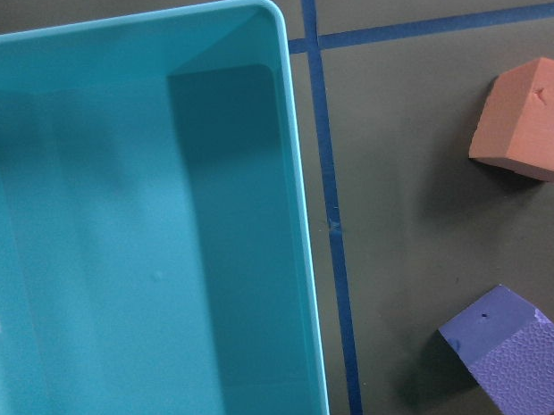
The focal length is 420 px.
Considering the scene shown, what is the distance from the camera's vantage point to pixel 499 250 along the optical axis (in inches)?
12.49

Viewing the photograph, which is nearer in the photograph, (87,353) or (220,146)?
(220,146)

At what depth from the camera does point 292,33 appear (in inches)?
11.88

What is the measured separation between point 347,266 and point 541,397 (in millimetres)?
153

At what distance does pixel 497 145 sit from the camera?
0.883ft

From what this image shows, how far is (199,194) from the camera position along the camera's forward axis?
32.0 centimetres

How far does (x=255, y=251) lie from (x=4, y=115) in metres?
0.219

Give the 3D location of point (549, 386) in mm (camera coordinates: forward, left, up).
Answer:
(270, -179, -118)

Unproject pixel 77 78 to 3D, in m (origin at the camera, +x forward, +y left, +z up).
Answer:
(0.289, 0.139, 0.090)

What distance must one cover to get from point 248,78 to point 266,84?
0.014 meters

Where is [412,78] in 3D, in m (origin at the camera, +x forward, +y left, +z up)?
(0.303, -0.098, 0.094)

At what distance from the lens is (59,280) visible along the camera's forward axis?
333mm

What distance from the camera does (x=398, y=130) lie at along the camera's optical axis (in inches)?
12.14

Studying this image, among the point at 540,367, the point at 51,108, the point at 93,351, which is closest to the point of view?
the point at 540,367

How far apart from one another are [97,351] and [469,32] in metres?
0.377

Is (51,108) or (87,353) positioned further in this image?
(87,353)

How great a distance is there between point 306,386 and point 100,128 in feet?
0.860

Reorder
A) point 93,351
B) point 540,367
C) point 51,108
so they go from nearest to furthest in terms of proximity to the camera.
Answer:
point 540,367, point 51,108, point 93,351

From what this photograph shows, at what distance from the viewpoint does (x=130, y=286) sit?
1.088 ft

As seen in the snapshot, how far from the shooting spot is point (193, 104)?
310 mm

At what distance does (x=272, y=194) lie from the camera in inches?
12.51

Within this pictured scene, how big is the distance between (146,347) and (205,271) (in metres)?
0.083

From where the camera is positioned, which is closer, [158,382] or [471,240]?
[471,240]
